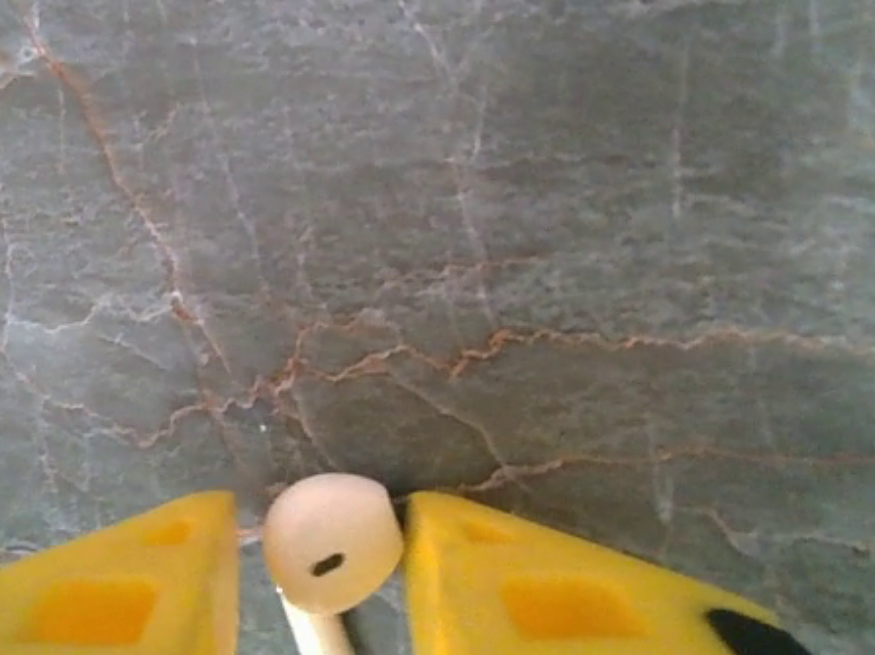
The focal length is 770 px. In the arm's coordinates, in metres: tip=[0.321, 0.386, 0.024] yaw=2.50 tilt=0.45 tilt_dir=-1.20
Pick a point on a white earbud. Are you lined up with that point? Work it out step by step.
White earbud: at (332, 548)
Where the gripper would land: (328, 529)
Error right in the image: about 0.003 m
Error up in the image: about 0.001 m
Image right, in the arm's axes = (cos(yaw), sin(yaw)) = (cos(2.50), sin(2.50)) = (-0.801, 0.598)
Image up, in the arm's axes = (-sin(yaw), cos(yaw)) = (-0.598, -0.801)
Move = error right * image right + error up * image up = 0.003 * (-0.801, 0.598) + 0.001 * (-0.598, -0.801) = (-0.003, 0.001) m
Target = tip + move = (0.321, 0.386) + (-0.003, 0.001) = (0.318, 0.387) m
Length of the move = sqrt((-0.003)^2 + 0.001^2) = 0.003 m
Lined up (within 0.02 m)? 0.003 < 0.02, so yes
